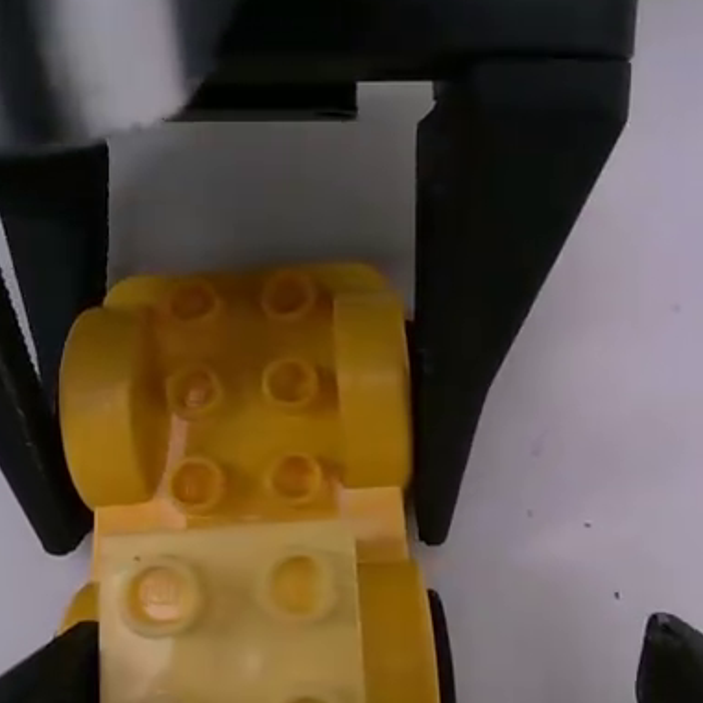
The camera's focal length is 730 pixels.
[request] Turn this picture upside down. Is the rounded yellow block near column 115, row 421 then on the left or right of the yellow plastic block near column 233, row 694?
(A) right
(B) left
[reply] (A) right
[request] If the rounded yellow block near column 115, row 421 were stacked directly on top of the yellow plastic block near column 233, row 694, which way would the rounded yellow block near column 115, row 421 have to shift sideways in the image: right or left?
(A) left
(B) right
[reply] (B) right
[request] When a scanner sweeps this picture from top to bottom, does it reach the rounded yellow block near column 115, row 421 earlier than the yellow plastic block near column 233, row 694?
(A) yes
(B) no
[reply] (A) yes
